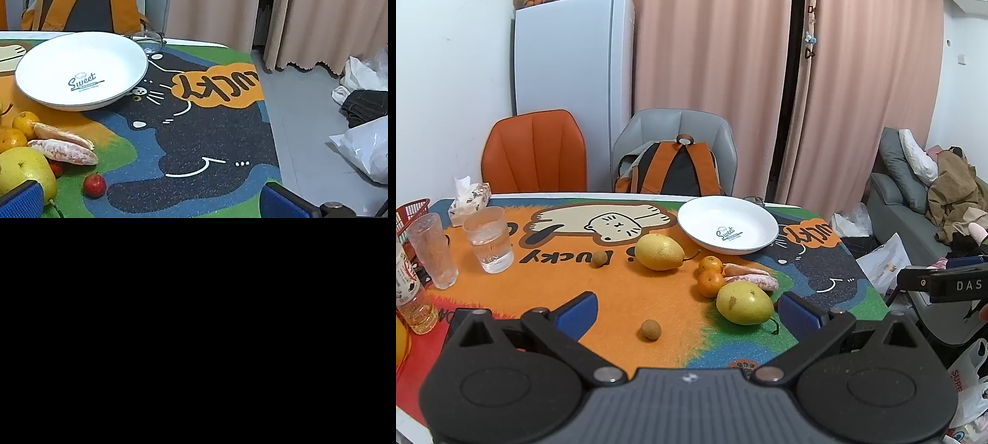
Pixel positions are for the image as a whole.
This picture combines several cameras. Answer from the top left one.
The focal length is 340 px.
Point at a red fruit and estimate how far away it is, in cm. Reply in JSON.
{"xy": [93, 184], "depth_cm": 36.6}
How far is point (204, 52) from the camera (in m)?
0.62
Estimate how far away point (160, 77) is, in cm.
55.9
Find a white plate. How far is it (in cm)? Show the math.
Location: (82, 70)
Opposite edges: (14, 74), (147, 69)
Size in the image = √((147 − 14)² + (74 − 69)²) = 133 px
Physical size ≈ 20.7 cm
Depth = focal length × physical size / size in the image = 340 × 20.7 / 133 = 52.9 cm
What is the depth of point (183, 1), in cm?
174.5
